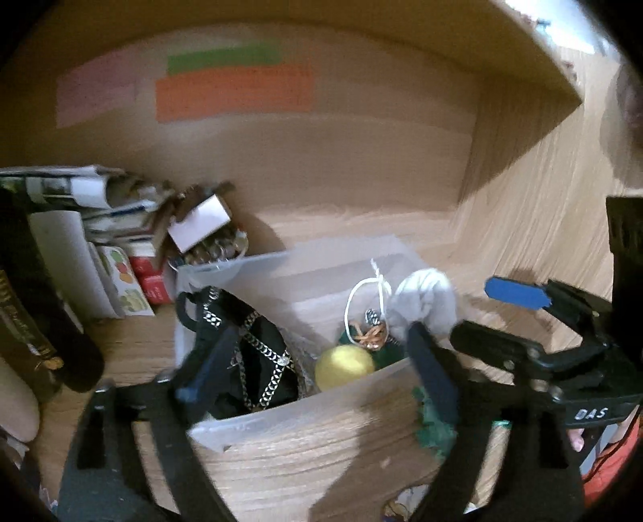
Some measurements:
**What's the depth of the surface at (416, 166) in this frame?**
37.2 cm

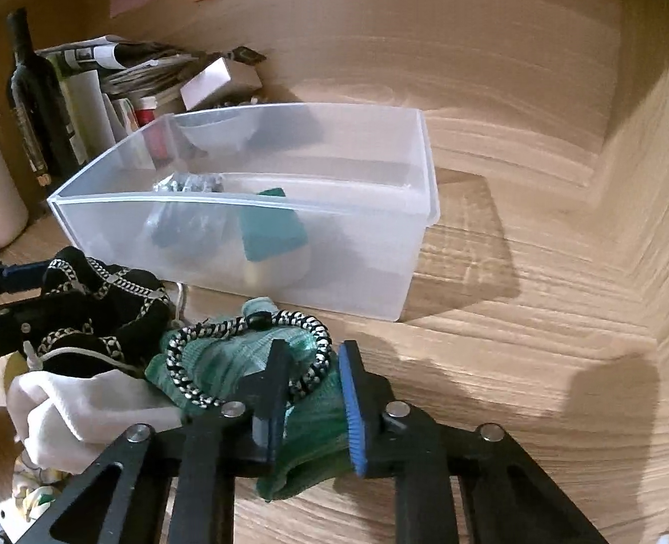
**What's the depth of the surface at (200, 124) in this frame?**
25.3 cm

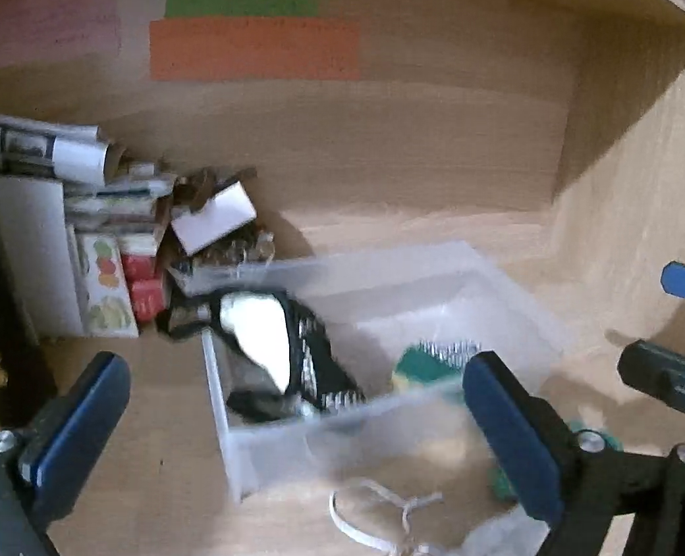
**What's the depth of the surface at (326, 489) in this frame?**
23.3 cm

